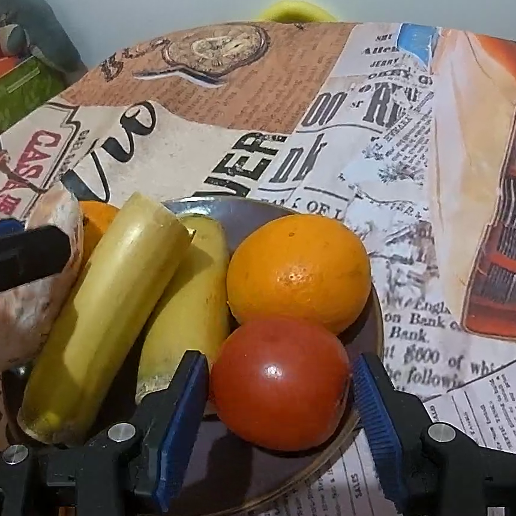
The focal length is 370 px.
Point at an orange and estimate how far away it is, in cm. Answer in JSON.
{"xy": [299, 274], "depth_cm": 14.4}
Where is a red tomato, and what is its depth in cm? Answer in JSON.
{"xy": [281, 385], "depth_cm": 10.6}
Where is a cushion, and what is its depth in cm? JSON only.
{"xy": [31, 12], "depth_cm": 90.5}
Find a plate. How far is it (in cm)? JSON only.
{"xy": [268, 493], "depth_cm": 11.1}
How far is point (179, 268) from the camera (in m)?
0.162
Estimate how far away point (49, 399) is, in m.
0.119
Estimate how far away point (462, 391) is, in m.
0.140
